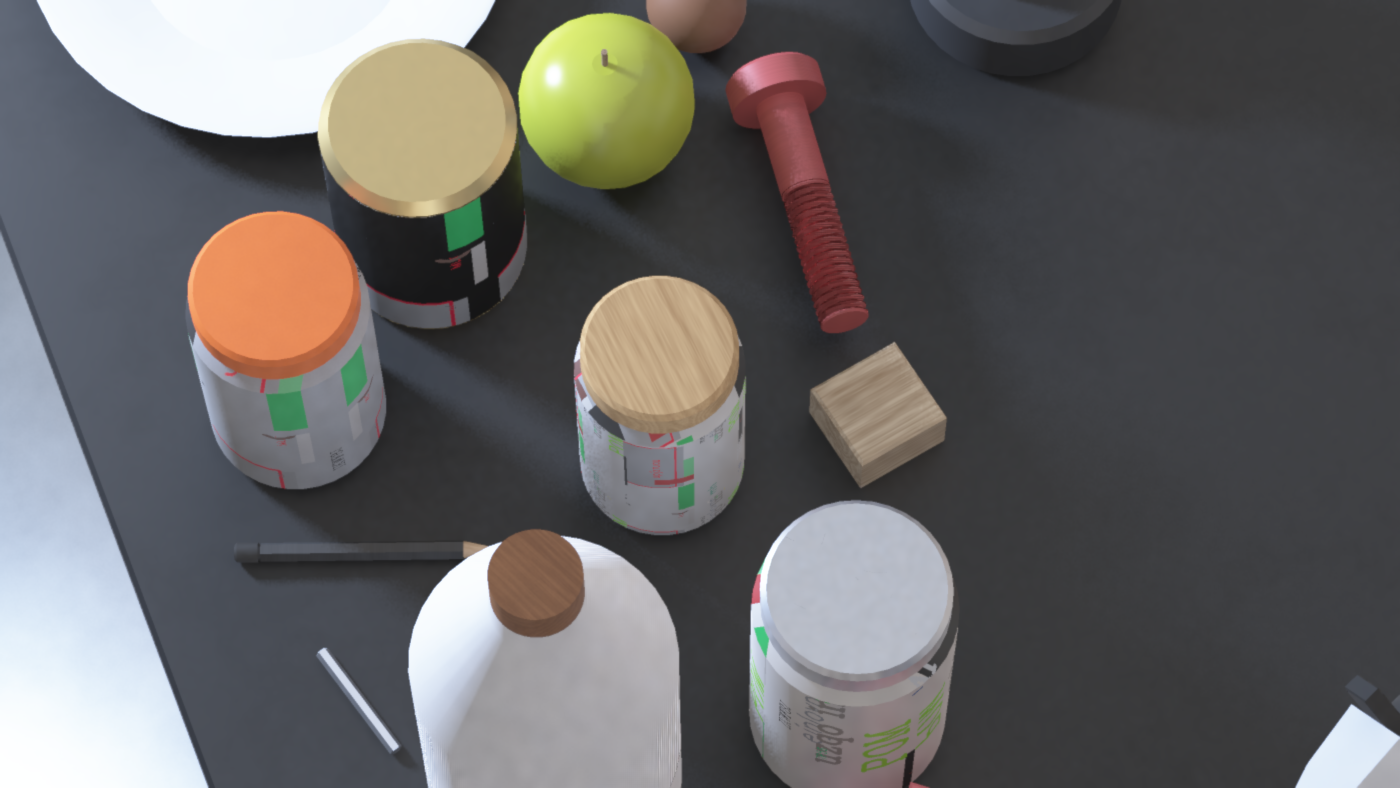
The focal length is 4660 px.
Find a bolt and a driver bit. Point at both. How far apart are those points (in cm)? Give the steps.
Bolt: pixel (801, 177), depth ≈ 181.0 cm
Driver bit: pixel (359, 701), depth ≈ 175.1 cm
Difference across the image ≈ 26.0 cm
Depth difference = 181.0 − 175.1 = 5.9 cm
Total distance = √(difference across the image² + depth difference²) = √(26.0² + 5.9²) = 26.7 cm
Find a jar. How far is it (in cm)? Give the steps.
Position in the image: (660, 405)
Opposite edges: (576, 405), (744, 405)
Size in pixels = 744 − 576 = 168 px
Physical size ≈ 6.1 cm
Depth = focal length × physical size / size in pixels = 4660 × 6.1 / 168 = 169.2 cm
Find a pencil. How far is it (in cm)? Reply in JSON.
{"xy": [354, 551], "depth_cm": 177.2}
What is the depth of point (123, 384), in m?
1.808
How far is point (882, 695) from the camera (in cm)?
163.2
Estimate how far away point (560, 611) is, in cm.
143.8
